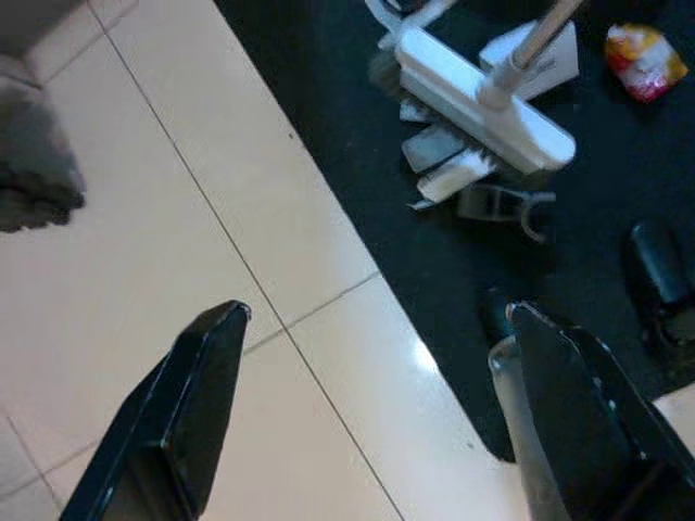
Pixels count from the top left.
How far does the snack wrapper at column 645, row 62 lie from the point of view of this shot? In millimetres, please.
527 mm
